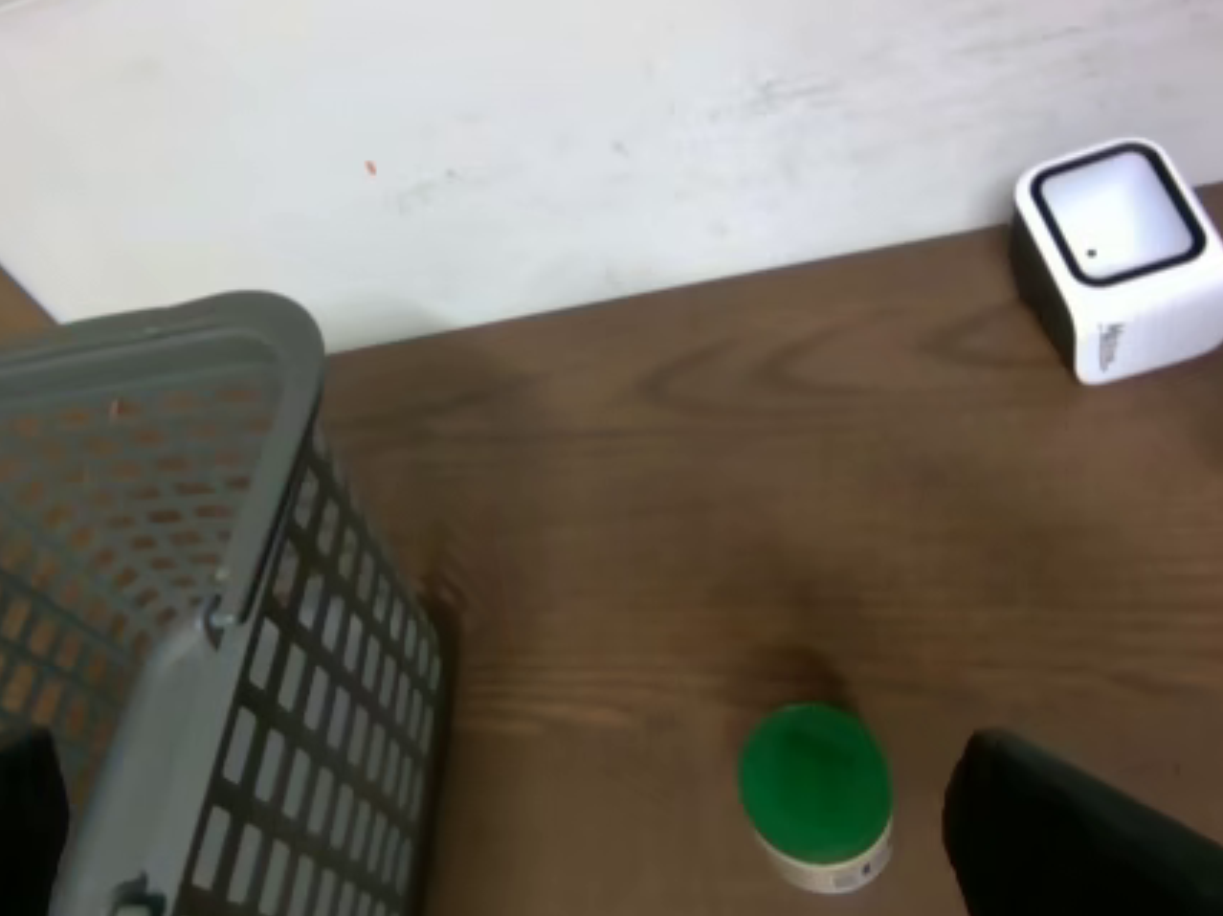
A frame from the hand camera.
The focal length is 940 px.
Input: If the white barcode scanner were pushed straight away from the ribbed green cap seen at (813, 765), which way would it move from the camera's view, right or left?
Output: right
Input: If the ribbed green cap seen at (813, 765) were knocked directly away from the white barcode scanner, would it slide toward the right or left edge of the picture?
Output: left
